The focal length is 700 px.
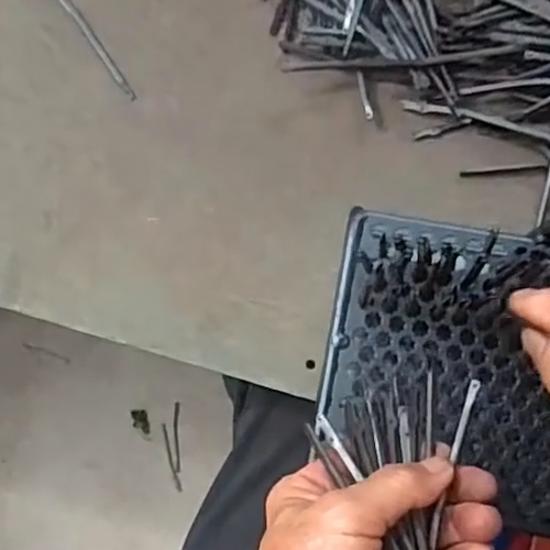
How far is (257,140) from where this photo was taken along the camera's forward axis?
453 mm

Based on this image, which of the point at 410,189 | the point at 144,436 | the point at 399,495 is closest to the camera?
the point at 399,495

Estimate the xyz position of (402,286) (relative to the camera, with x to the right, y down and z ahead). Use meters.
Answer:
(0.063, 0.008, 0.354)

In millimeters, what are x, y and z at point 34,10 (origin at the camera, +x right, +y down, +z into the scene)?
(-149, -159, 468)

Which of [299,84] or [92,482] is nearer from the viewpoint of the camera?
[299,84]

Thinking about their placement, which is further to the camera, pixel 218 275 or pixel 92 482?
pixel 92 482

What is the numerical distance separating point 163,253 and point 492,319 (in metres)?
0.207

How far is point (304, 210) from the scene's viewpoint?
0.442 metres

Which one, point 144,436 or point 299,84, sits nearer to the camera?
point 299,84

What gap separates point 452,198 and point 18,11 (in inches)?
11.49

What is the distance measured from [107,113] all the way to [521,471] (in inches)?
12.67

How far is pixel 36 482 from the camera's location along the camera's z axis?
96.9cm

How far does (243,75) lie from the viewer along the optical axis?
1.508 feet

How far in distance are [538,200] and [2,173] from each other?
329 mm

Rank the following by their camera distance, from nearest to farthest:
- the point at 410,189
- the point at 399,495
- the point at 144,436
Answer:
1. the point at 399,495
2. the point at 410,189
3. the point at 144,436

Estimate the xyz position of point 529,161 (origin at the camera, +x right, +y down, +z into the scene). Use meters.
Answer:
(0.150, -0.064, 0.434)

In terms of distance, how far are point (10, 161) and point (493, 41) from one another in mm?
300

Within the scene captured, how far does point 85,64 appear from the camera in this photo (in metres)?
0.461

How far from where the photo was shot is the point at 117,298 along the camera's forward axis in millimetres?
446

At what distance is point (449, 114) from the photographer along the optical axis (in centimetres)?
43.8

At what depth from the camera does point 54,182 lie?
0.453 m

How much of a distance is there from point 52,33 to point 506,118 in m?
0.281

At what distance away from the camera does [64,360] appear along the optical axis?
961mm
